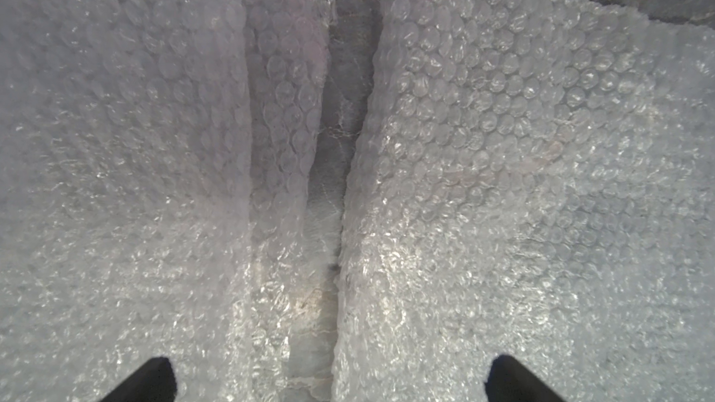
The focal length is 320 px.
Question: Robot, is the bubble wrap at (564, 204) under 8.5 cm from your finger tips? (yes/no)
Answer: no

